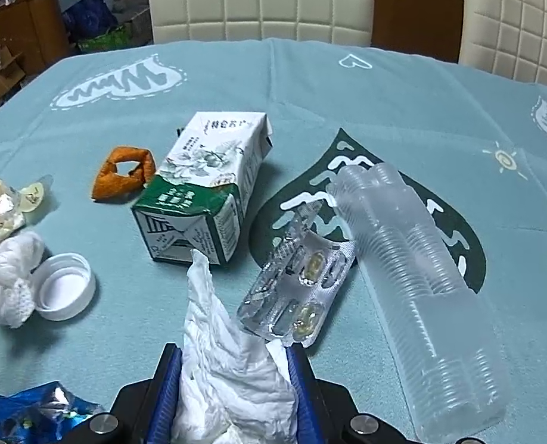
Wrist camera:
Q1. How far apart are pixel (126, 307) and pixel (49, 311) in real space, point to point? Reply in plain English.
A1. The direct distance between pixel (126, 307) and pixel (49, 311) works out to 4.2 cm.

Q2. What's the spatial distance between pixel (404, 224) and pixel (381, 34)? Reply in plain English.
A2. The distance separating pixel (404, 224) and pixel (381, 34) is roughly 80.5 cm.

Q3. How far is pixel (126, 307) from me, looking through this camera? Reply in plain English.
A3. Pixel (126, 307) appears at a camera distance of 17.4 cm.

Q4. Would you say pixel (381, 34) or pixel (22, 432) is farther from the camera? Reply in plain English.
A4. Between pixel (381, 34) and pixel (22, 432), the one lying at greater depth is pixel (381, 34).

